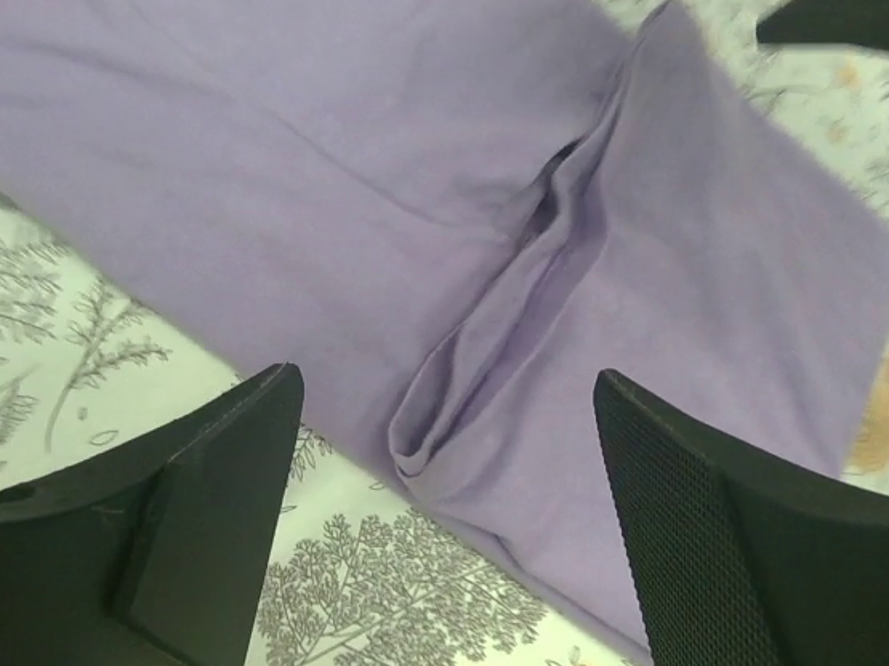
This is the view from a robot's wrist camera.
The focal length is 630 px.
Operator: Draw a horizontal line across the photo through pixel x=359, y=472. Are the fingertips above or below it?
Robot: Above.
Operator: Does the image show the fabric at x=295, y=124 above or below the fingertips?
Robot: Above.
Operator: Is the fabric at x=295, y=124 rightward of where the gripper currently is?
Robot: no
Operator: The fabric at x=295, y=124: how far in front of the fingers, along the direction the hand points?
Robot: 14.3 cm.
